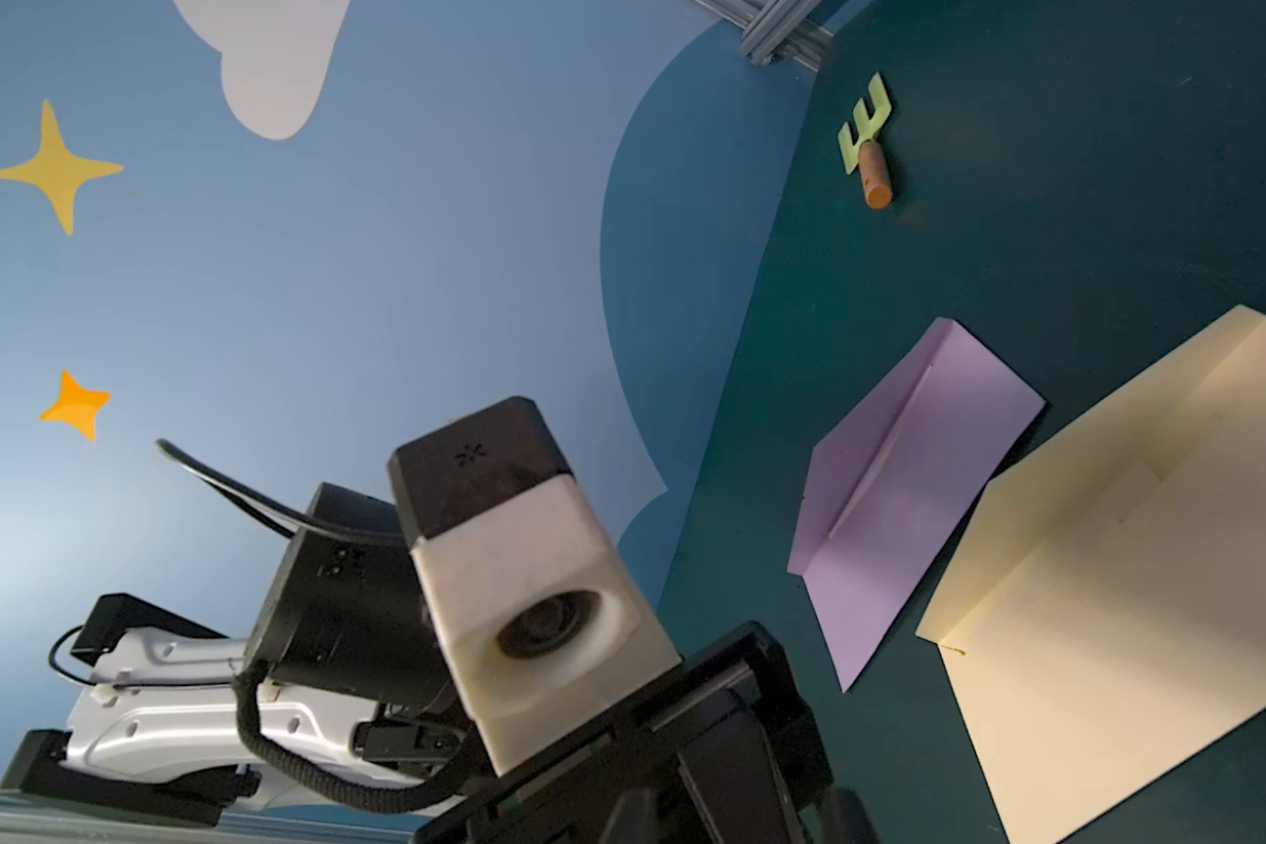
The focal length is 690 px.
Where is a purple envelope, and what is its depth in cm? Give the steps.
Position in the image: (905, 461)
Opposite edges: (810, 599), (984, 346)
Size in pixels = √((984 - 810)² + (599 - 346)²) = 307 px
Actual size ≈ 21.3 cm
Depth = focal length × actual size / size in pixels = 690 × 21.3 / 307 = 47.9 cm
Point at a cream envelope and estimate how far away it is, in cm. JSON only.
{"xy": [1233, 521], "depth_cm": 27.0}
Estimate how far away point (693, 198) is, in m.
0.812
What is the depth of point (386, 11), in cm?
69.6
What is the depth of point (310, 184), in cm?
68.7
